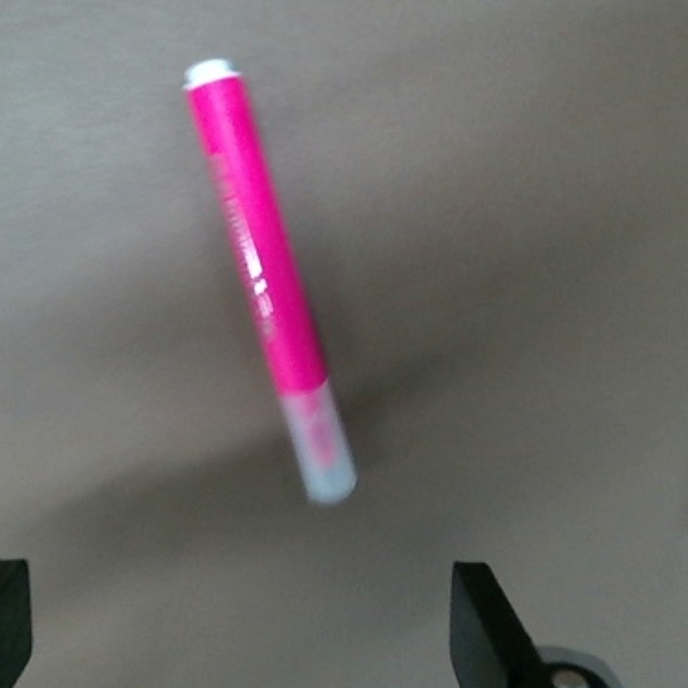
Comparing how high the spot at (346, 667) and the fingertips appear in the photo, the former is lower.
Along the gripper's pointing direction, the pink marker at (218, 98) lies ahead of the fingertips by 3.6 centimeters.
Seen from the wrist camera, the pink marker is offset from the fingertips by 0.8 centimeters to the left.
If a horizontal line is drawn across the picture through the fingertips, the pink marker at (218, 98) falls above it.
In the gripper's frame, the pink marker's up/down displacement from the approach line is 11.5 centimeters up.
